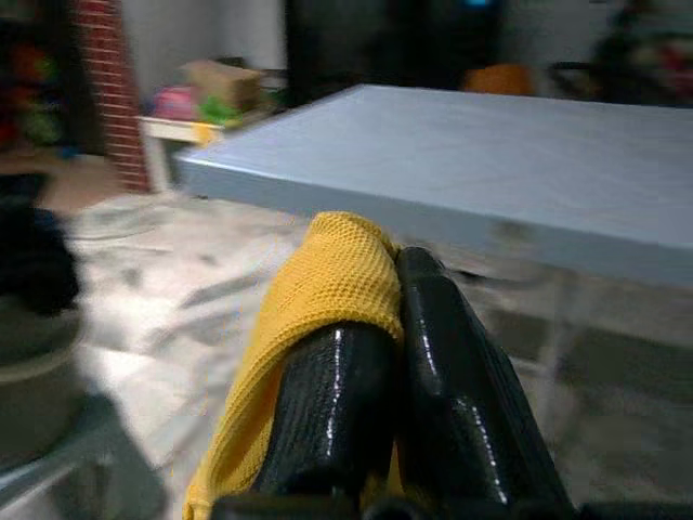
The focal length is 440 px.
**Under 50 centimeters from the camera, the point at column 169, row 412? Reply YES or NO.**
NO

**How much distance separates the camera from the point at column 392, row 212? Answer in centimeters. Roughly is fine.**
approx. 44 centimeters

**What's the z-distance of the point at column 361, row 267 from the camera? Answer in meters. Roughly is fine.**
approx. 0.07 meters

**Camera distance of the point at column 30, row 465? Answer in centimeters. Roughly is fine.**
approx. 68 centimeters

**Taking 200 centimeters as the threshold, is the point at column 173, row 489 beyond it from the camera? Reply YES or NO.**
NO

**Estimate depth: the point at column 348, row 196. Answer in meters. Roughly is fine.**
approx. 0.45 meters

